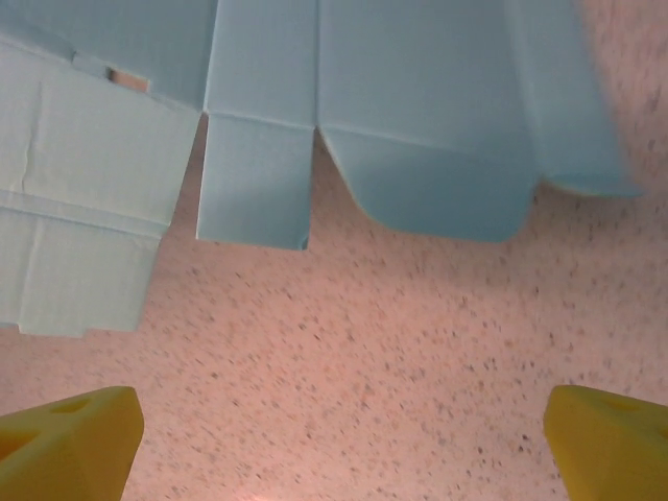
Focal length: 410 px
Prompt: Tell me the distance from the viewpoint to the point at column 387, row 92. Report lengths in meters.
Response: 0.162 m

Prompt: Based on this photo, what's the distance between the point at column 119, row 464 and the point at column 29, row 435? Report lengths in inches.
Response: 0.9 in

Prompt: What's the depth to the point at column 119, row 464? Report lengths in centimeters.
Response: 8.7 cm

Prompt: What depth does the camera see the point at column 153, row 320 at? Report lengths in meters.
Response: 0.297 m

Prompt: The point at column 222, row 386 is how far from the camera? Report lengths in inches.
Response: 10.2 in

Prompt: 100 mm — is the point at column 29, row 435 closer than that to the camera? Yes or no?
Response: yes

